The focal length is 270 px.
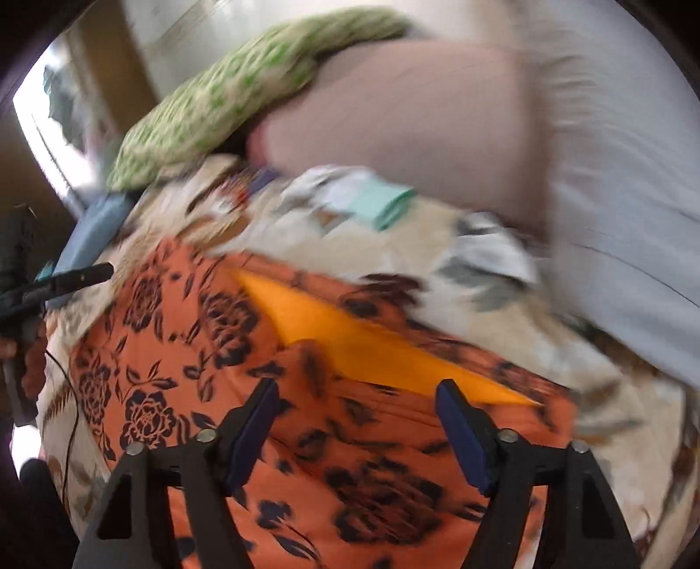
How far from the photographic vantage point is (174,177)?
1.298 feet

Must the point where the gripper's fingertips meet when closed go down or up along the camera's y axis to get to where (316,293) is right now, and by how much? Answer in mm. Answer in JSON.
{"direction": "up", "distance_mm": 46}

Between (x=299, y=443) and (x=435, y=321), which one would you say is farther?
(x=435, y=321)

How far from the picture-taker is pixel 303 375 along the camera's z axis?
16.7 centimetres

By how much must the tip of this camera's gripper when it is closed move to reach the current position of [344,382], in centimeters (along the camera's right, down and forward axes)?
(-0.8, 1.2, 3.9)

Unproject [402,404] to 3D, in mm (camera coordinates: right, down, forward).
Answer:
(30, 59, 155)

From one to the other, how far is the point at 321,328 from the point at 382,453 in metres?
0.09

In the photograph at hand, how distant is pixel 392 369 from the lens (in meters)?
0.17

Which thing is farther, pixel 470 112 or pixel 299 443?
pixel 470 112

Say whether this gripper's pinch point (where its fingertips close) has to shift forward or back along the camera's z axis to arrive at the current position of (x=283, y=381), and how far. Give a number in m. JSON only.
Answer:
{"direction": "forward", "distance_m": 0.035}

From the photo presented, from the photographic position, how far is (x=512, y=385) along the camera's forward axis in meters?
0.15

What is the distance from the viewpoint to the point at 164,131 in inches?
11.44

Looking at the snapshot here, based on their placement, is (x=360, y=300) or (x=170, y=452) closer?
(x=170, y=452)

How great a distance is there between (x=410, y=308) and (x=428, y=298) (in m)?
0.02

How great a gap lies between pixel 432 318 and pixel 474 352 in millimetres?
40

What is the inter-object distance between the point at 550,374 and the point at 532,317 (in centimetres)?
4.5

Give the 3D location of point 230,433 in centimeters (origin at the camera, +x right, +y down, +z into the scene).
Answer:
(-3.8, 3.9, 7.1)

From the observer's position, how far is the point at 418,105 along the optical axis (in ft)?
0.69

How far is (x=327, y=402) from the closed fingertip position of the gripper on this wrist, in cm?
4.4

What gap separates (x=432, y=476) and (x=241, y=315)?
171 millimetres

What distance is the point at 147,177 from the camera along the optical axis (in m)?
0.41

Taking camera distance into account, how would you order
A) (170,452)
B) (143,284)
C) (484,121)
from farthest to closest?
(143,284) → (484,121) → (170,452)

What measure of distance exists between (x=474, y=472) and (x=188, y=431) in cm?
17.7

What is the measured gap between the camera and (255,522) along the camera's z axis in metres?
0.12

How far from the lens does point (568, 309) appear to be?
5.61 inches

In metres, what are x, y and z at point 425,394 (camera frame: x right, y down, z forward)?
(0.044, 0.054, 0.157)

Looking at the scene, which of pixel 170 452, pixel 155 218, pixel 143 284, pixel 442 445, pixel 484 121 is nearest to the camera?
pixel 170 452
